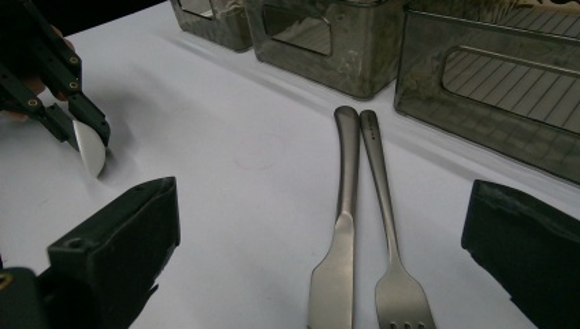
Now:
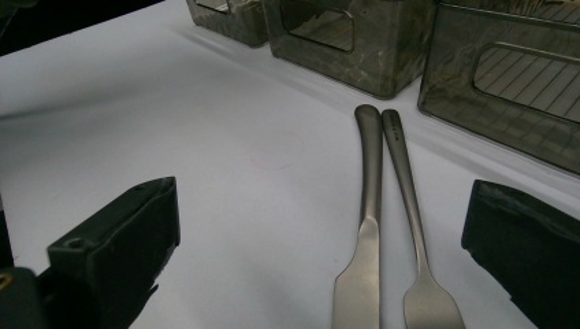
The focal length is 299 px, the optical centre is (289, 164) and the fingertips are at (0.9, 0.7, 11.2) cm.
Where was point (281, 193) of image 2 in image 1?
[263, 192]
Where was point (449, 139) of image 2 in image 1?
[423, 137]
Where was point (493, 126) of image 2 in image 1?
[463, 125]
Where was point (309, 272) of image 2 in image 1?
[289, 265]
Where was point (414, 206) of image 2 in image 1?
[387, 201]
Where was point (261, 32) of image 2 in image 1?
[246, 37]
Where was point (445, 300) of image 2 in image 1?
[413, 288]
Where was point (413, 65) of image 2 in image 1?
[389, 68]
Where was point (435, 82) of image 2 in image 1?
[408, 84]
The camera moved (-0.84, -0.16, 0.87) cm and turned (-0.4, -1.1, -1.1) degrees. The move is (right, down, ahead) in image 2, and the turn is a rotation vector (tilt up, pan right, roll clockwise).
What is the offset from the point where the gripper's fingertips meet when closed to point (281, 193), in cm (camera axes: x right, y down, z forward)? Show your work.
Same point in image 1: (263, 192)
Lens distortion: small
Without the rotation = (263, 192) rotated by (0.4, 1.1, 1.1) degrees = (268, 189)
Parallax in x = 268 - 281 = -13 px
Pixels from centre = 268 - 289 = -21 px
Depth = (focal length · move right - pixels from centre · move ahead) / parallax = (299 · (-0.84) - (-21) · 0.87) / (-13) = (-251.16 - (-18.27)) / (-13) = -232.89 / (-13) = 17.9 cm
Right of the camera = (x - centre x) · depth / focal length = (281 - 289) · 17.9 / 299 = -0.5 cm
Down from the camera = (y - centre y) · depth / focal length = (193 - 164) · 17.9 / 299 = 1.7 cm
Offset = (right, down, depth) - fingertips = (-0.5, 1.7, 17.9) - (0.9, 0.7, 11.2) = (-1.4, 1.0, 6.7) cm
Would closing now pinch that exact spot? no
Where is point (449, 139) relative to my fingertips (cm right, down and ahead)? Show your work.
Same point in image 1: (423, 137)
Lens distortion: small
Without the rotation = (423, 137) rotated by (0.4, 1.1, 1.1) degrees = (431, 137)
Parallax in x = 431 - 449 = -18 px
Pixels from centre = 431 - 289 = 142 px
Depth = (focal length · move right - pixels from centre · move ahead) / parallax = (299 · (-0.84) - 142 · 0.87) / (-18) = (-251.16 - 123.54) / (-18) = -374.7 / (-18) = 20.8 cm
Right of the camera = (x - centre x) · depth / focal length = (449 - 289) · 20.8 / 299 = 11.1 cm
Down from the camera = (y - centre y) · depth / focal length = (139 - 164) · 20.8 / 299 = -1.7 cm
Offset = (right, down, depth) - fingertips = (11.1, -1.7, 20.8) - (0.9, 0.7, 11.2) = (10.2, -2.4, 9.6) cm
Would closing now pinch that exact spot? no
